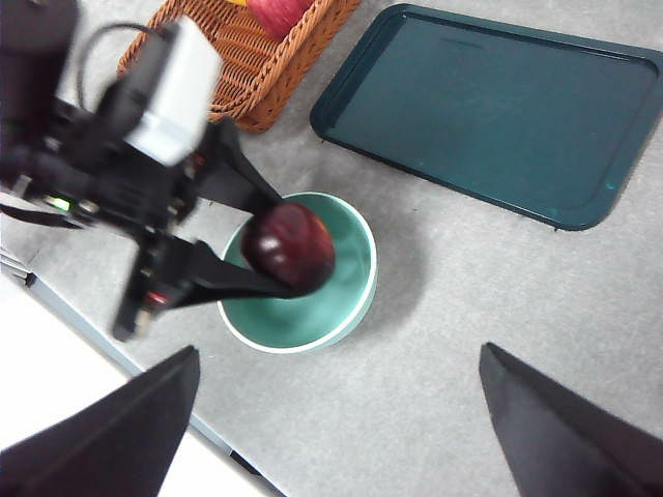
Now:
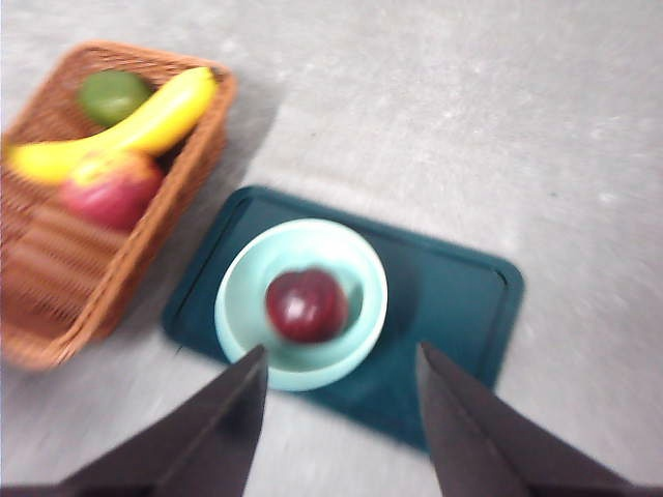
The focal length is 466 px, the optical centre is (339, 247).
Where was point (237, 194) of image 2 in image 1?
[386, 12]
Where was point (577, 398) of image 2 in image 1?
out of view
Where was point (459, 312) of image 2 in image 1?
[603, 101]
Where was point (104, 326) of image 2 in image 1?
[266, 111]
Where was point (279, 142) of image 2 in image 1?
out of view
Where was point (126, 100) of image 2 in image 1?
out of view
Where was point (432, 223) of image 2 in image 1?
[582, 27]
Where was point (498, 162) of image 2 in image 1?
out of view
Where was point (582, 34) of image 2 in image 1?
out of view
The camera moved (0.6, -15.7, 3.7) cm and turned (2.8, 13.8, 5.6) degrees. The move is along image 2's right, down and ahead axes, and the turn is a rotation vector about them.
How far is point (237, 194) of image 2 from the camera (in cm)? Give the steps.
Same point in image 1: (386, 12)
Lens distortion: small
With the camera's turn undone = (386, 12) rotated by (-2.8, -13.8, -5.6) degrees = (252, 40)
Shift in y = 40 - 194 = -154 px
Pixels from centre = 40 - 247 = -207 px
Depth = (focal length * move down - pixels from centre * move ahead) / shift = (466 * (-15.7) - (-207) * 3.7) / (-154) = (-7316.2 - (-765.9)) / (-154) = -6550.3 / (-154) = 42.5 cm
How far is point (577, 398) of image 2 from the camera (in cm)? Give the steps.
Same point in image 1: out of view, so can't triangulate
Depth ~ 32.7 cm
